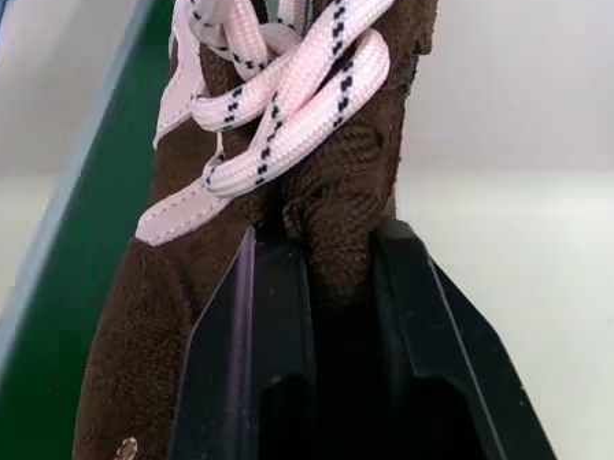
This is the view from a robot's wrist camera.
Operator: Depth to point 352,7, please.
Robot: 76 mm.
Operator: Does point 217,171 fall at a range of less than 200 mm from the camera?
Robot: Yes.
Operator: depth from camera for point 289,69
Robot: 78 mm.
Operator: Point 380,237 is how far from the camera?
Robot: 80 mm.
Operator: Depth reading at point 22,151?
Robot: 245 mm.
